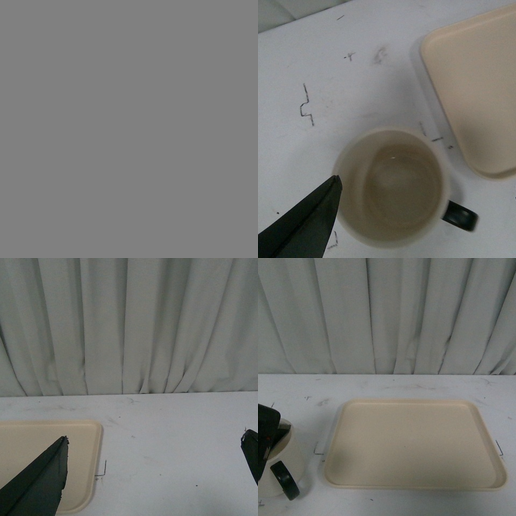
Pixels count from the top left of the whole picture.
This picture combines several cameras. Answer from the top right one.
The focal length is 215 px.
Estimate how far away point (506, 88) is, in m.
0.27
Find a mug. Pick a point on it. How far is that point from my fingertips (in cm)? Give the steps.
Where the fingertips would meet: pixel (423, 177), depth ~ 10.2 cm
Mug: pixel (394, 185), depth ~ 24.9 cm
Ahead = object depth - fingertip depth = 24.9 - 10.2 = 14.7 cm
Right of the fingertips ~ -2.0 cm
Down from the fingertips ~ 4.1 cm
Distance = sqrt(ahead**2 + right**2 + down**2) = sqrt(14.7**2 + (-2.0)**2 + 4.1**2) = 15.4 cm
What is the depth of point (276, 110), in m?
0.30
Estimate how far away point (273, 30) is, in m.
0.35
